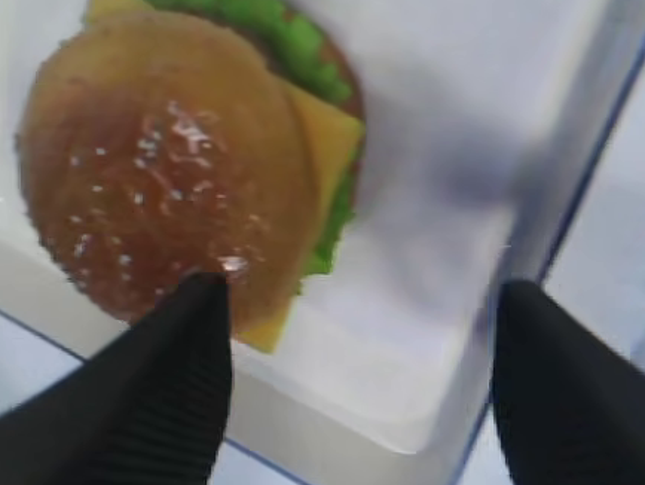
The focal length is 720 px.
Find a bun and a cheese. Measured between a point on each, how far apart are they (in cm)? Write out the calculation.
Bun: at (165, 170), depth ~ 17.5 cm
Cheese: at (333, 133), depth ~ 18.7 cm
Offset across the image ~ 4.1 cm
Depth offset = 18.7 - 17.5 = 1.2 cm
Distance = sqrt(offset across the image**2 + depth offset**2) = sqrt(4.1**2 + 1.2**2) = 4.3 cm
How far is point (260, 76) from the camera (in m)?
0.183
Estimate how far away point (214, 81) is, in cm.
17.5
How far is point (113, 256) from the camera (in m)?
0.188
